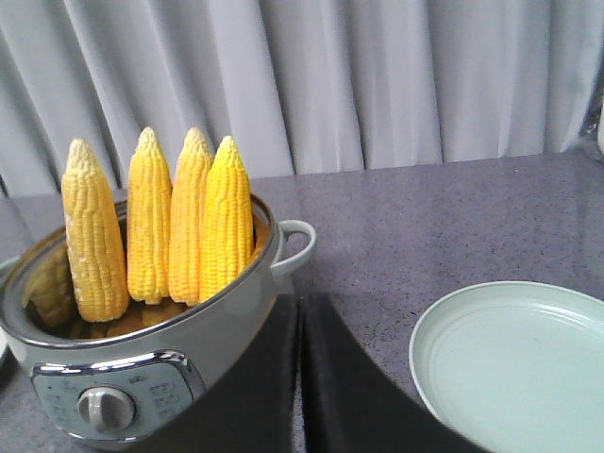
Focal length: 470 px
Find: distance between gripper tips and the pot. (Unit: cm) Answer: 25.9 cm
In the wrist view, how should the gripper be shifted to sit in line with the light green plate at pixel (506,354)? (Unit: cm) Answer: 18.1 cm right; 19.4 cm down
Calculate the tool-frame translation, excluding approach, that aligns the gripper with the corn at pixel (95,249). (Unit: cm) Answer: 18.8 cm left; 11.8 cm down
